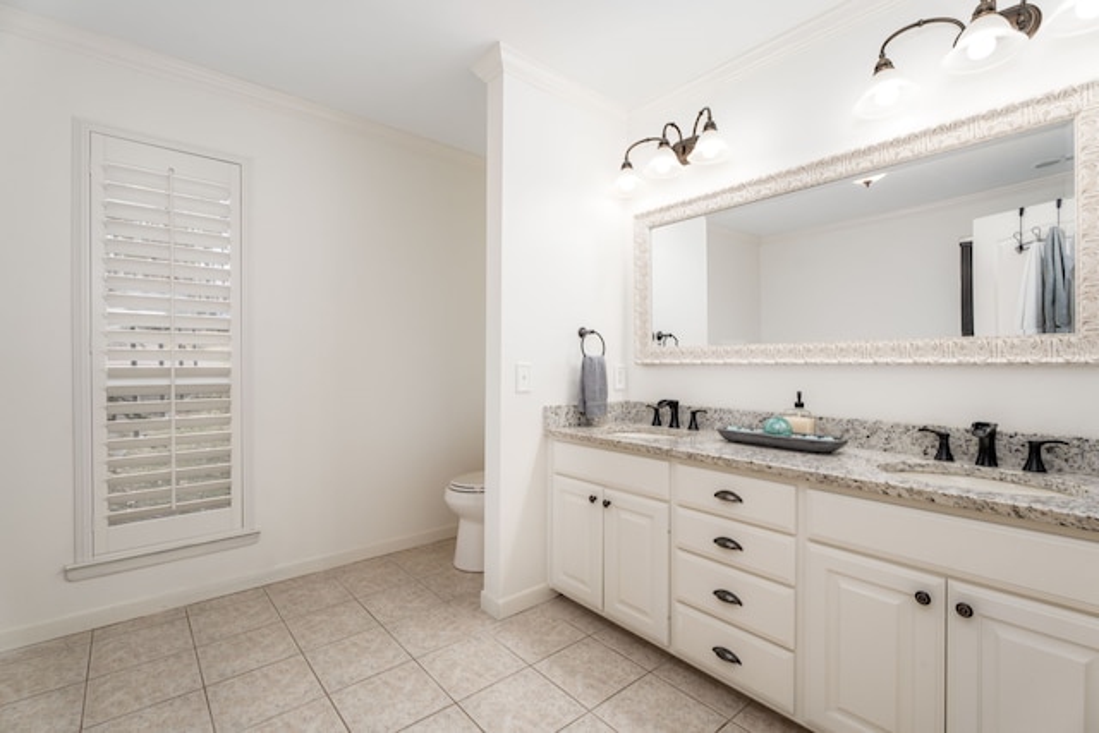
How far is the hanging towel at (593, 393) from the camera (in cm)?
243.8
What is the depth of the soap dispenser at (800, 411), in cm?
191.7
